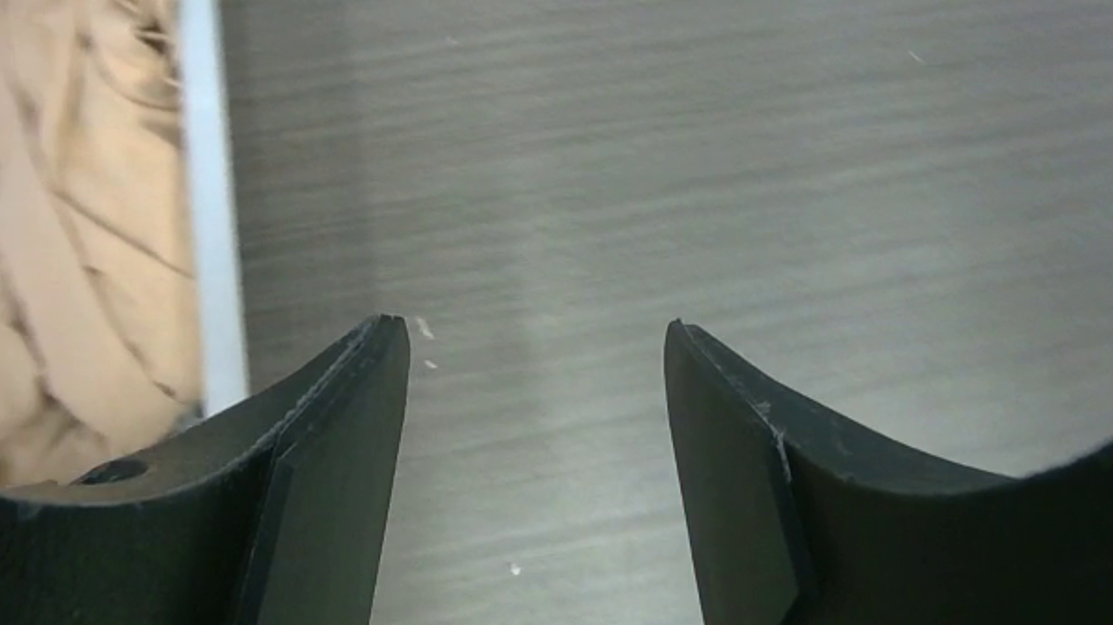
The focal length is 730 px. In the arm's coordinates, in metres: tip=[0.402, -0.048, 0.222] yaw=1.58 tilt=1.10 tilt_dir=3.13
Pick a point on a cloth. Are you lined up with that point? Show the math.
Cloth: pixel (75, 319)
Spot straight below the gripper: (523, 382)
Gap right in the picture ≈ -0.170 m
Gap up in the picture ≈ 0.020 m
Picture right, in the arm's axes = (cos(yaw), sin(yaw)) = (cos(1.58), sin(1.58)) = (-0.009, 1.000)
Picture up, in the arm's axes = (-sin(yaw), cos(yaw)) = (-1.000, -0.009)
Move = gap right × picture right + gap up × picture up = -0.170 × (-0.009, 1.000) + 0.020 × (-1.000, -0.009) = (-0.018, -0.170) m
Target = tip + move = (0.402, -0.048) + (-0.018, -0.170) = (0.384, -0.218) m
Length of the move = √((-0.018)² + (-0.170)²) = 0.171 m
Lined up (within 0.02 m)? 0.171 ≥ 0.02, so no
